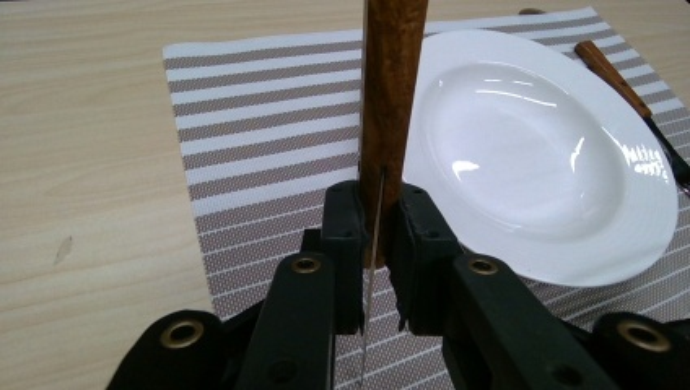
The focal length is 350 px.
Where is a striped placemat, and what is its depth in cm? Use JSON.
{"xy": [264, 91], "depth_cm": 26.6}
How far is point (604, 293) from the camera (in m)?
0.230
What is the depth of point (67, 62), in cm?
25.2
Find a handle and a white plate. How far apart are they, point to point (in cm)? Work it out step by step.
Handle: pixel (588, 51), depth ≈ 34.3 cm
White plate: pixel (537, 163), depth ≈ 26.5 cm
Offset in the image plane ≈ 14.9 cm
Depth offset = 34.3 − 26.5 = 7.8 cm
Straight-line distance = √(offset in the image plane² + depth offset²) = √(14.9² + 7.8²) = 16.8 cm
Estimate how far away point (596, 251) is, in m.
0.210
